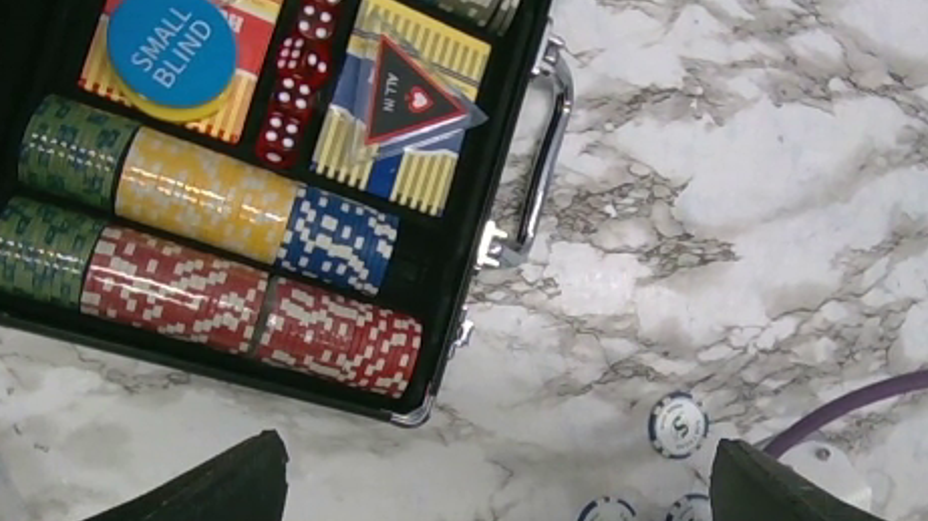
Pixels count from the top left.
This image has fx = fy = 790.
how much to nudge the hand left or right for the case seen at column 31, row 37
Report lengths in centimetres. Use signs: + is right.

-19.2

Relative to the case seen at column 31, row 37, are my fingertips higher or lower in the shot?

lower

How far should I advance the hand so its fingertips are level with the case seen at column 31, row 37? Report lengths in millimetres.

215

